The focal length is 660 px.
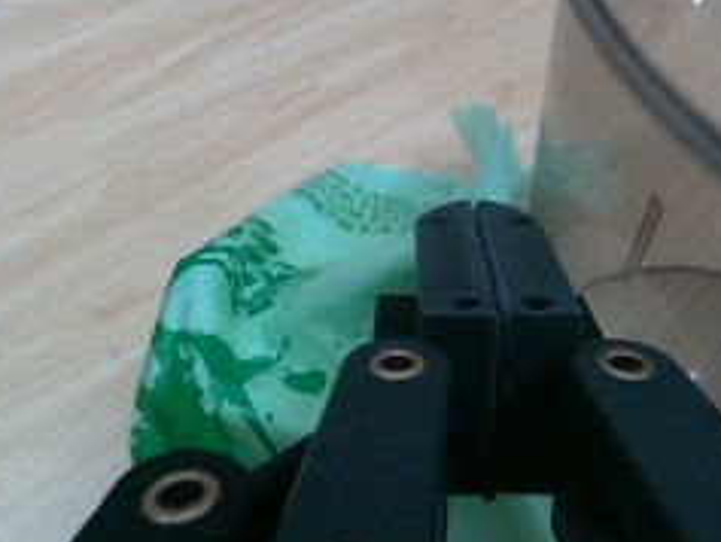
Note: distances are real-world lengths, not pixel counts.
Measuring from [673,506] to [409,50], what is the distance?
0.321 meters

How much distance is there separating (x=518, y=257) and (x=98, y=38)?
331mm

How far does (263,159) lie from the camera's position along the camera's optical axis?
11.55 inches

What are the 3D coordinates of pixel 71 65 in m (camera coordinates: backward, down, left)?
(-0.341, -0.105, 0.146)

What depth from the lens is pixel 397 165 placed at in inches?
11.40

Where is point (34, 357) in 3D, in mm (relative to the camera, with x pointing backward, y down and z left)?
(-237, 29, 111)

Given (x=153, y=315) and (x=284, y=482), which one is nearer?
(x=284, y=482)

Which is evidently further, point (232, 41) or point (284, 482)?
point (232, 41)

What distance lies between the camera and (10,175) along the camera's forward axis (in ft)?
0.960

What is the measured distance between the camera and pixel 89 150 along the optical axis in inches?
11.82

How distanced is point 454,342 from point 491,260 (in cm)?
1.8

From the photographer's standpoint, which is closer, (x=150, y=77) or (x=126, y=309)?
(x=126, y=309)

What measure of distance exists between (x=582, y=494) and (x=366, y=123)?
0.252 metres

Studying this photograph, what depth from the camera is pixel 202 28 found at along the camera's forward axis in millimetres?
358

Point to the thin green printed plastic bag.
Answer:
(254, 315)

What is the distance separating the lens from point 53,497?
0.206m

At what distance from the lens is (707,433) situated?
0.196 feet

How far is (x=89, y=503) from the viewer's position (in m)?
0.205
